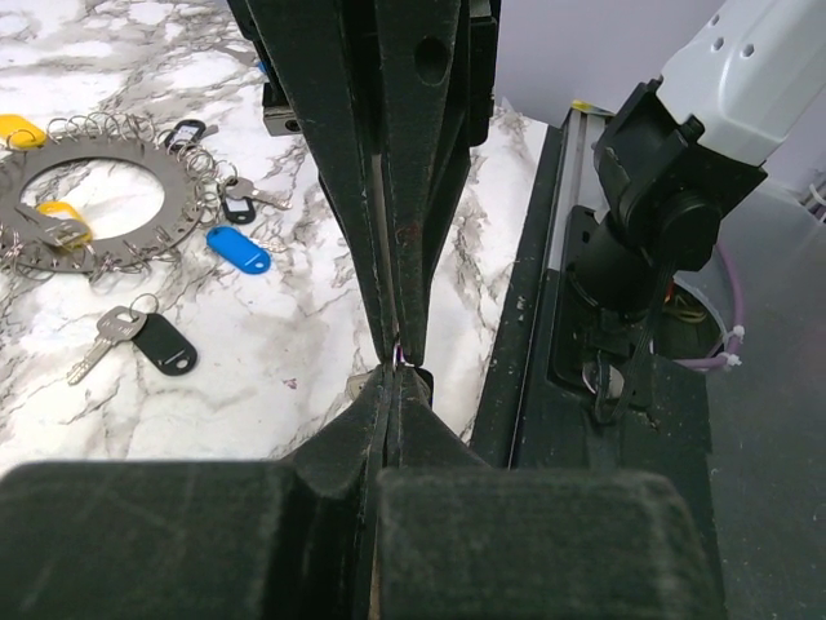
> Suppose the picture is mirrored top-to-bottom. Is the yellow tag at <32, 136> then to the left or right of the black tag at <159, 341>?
left
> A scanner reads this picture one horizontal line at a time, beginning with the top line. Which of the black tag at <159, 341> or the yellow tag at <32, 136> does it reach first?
the yellow tag
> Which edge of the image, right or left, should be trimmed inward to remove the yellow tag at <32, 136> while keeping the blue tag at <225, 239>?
left
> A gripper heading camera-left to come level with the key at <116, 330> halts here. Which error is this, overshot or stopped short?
stopped short
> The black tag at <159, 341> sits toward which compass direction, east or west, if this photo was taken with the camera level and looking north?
west
